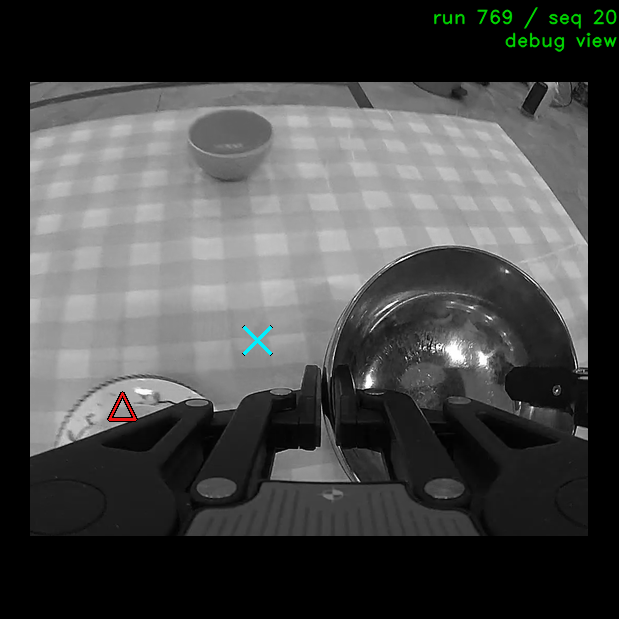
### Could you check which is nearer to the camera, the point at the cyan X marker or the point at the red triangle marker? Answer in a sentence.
Between the point at the cyan X marker and the point at the red triangle marker, the lens is nearest to the point at the red triangle marker.

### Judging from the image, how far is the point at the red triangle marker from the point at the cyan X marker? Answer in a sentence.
From the point at the red triangle marker to the point at the cyan X marker it is 11.9 cm.

